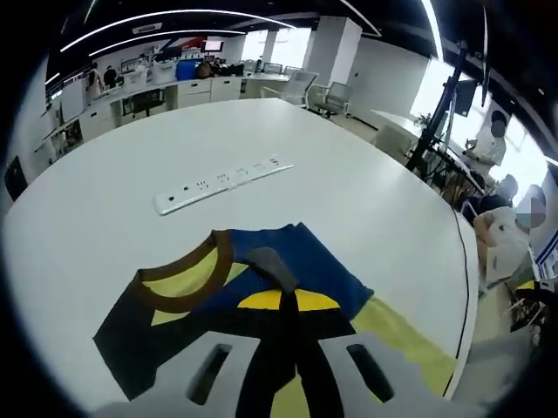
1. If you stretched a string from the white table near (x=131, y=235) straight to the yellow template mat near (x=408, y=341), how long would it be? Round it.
About 0.42m
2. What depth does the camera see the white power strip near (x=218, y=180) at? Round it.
About 0.32m
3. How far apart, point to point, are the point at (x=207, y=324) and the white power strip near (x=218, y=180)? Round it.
About 0.25m
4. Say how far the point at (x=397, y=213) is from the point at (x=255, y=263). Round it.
About 0.35m
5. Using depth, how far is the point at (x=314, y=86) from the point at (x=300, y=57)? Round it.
About 2.56m
